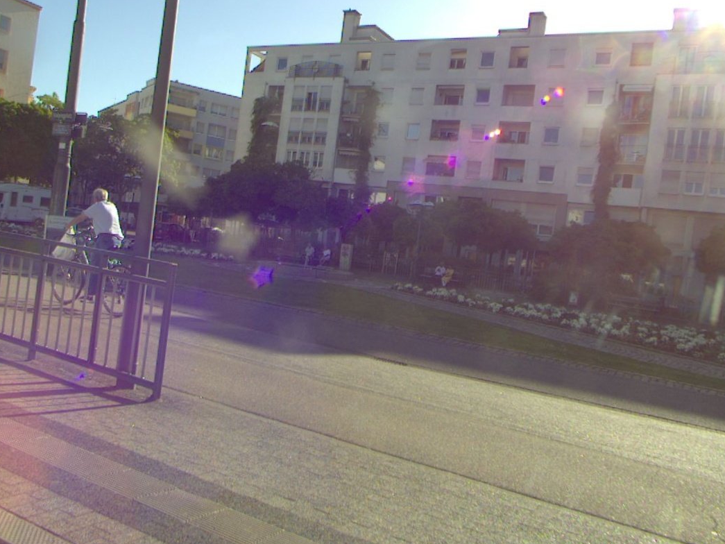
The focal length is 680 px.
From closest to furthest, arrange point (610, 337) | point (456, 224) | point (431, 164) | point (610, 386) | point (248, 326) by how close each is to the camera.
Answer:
1. point (610, 386)
2. point (248, 326)
3. point (610, 337)
4. point (456, 224)
5. point (431, 164)

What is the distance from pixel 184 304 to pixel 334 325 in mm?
2918

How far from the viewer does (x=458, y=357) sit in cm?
1097

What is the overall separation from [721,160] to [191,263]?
38.2m

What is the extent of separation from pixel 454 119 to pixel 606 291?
27.4m

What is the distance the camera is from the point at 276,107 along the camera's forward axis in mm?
62845

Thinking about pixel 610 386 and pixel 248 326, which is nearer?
pixel 610 386

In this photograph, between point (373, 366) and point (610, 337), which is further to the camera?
point (610, 337)

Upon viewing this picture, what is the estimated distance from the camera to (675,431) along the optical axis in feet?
25.1

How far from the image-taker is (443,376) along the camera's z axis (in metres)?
9.21

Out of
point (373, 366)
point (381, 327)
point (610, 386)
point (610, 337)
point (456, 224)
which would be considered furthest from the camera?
point (456, 224)

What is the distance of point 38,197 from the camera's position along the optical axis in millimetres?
44915

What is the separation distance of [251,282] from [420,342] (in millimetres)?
7883

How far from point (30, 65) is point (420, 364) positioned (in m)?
59.0

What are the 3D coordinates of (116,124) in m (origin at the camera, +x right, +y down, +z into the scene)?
(-28.59, -16.40, 76.99)

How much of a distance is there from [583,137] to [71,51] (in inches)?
1697

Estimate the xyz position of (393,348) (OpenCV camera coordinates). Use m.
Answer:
(0.48, 1.17, 11.04)

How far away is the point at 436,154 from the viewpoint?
183ft

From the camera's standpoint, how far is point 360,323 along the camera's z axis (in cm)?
1294

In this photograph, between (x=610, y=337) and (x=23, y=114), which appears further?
(x=23, y=114)

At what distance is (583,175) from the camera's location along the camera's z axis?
50964mm

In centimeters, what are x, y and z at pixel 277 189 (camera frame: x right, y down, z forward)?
(-489, -451, 3862)

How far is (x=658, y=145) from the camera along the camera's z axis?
47898 mm
